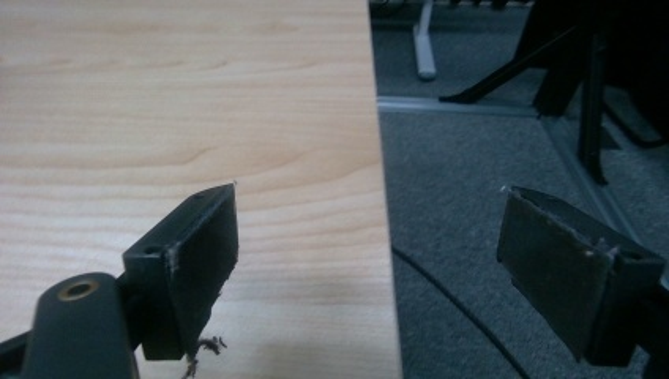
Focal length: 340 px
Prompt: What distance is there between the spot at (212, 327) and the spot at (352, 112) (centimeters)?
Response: Estimated: 14.3 cm.

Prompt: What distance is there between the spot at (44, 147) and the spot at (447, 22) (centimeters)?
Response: Estimated: 200.1 cm.

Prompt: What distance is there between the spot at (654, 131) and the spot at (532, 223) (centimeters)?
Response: Estimated: 153.9 cm.

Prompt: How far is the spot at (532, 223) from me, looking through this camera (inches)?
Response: The spot at (532, 223) sits about 3.2 in away.

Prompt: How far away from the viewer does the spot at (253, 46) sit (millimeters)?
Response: Looks like 273 mm.

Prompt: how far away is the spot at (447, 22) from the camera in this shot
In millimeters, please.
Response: I'd say 1821 mm.

